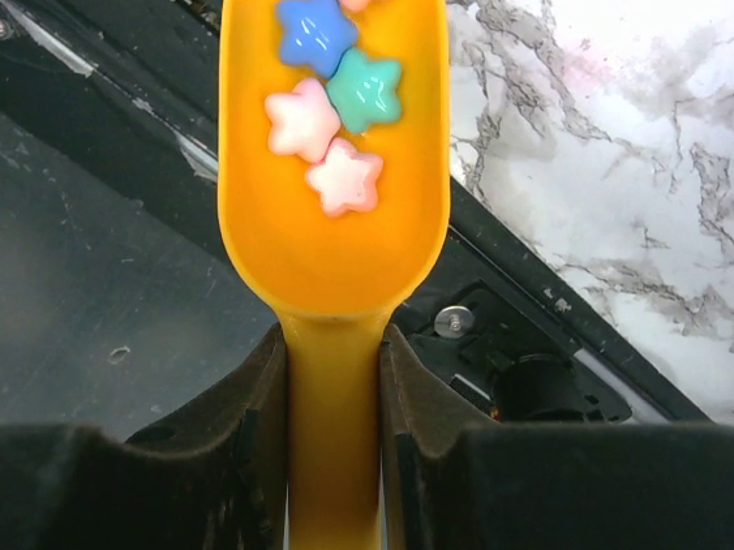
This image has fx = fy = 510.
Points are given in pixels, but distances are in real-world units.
How much is the distance from the spot at pixel 31,168 to the spot at pixel 556,378?
385 mm.
How much is the distance from the spot at pixel 215,130 to the spot at pixel 732,236?
348 mm.
How much is the distance from the spot at pixel 346,310 to the spot at pixel 58,141?
283 mm.
What's the distance to the spot at pixel 556,378 from the camera position?
374 mm.
Looking at this photo, what's the depth of the spot at pixel 346,310?
119 mm.
